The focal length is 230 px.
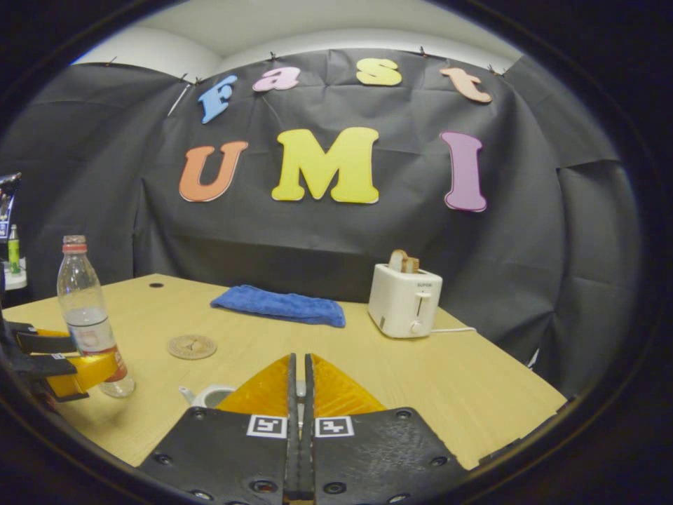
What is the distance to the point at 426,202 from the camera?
641 mm

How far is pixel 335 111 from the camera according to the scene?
0.690 metres

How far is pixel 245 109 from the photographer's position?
0.742 meters

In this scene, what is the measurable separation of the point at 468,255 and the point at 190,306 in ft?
2.837

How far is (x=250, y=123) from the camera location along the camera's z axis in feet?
2.433

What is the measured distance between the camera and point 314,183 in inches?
28.19

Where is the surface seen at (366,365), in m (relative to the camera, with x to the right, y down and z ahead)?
(0.062, 0.231, 0.358)

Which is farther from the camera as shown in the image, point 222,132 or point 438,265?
point 222,132

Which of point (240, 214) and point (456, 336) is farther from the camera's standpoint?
point (240, 214)

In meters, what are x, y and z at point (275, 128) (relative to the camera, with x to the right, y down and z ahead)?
(-0.219, -0.563, 0.730)

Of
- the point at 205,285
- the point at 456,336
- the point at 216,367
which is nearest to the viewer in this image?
the point at 216,367

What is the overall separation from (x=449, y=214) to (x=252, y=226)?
65.9 cm

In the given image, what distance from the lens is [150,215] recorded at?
75.2 cm

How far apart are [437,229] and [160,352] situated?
785 mm

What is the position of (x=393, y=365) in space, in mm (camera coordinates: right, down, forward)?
(115, 235, 359)

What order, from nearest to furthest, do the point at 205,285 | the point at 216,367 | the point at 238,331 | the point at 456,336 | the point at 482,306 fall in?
1. the point at 216,367
2. the point at 238,331
3. the point at 456,336
4. the point at 482,306
5. the point at 205,285

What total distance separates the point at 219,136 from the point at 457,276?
1.128 m

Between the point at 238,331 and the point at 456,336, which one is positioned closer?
the point at 238,331

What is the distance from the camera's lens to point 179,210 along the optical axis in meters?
0.742

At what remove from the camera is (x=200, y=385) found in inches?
8.54

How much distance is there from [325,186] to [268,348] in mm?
573

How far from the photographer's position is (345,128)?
26.93 inches

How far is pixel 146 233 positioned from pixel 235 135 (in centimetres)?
65.9
